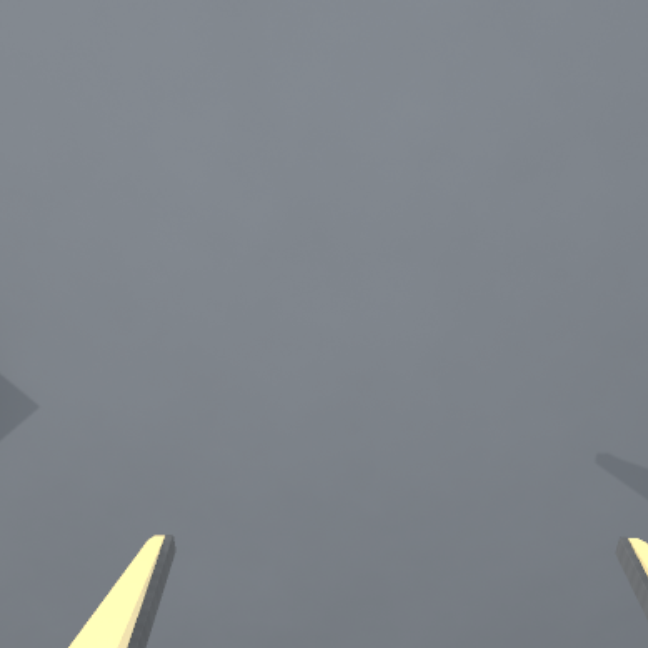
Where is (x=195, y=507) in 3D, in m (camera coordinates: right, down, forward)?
(-0.056, 0.081, 0.284)

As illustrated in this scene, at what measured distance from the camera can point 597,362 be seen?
247 millimetres

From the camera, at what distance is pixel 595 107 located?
0.687ft

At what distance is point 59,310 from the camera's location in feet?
0.807

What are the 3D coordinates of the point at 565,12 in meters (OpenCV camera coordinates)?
(0.072, -0.093, 0.199)

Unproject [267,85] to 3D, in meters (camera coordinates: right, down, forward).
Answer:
(-0.018, -0.075, 0.211)

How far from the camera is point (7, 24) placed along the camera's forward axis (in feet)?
0.678

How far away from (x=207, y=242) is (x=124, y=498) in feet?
0.410

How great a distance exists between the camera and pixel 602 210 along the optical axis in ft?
0.732

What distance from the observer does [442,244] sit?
0.755 feet

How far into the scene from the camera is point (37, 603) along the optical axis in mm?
312

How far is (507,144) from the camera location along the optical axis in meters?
0.215

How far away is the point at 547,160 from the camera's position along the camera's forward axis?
21.7 cm
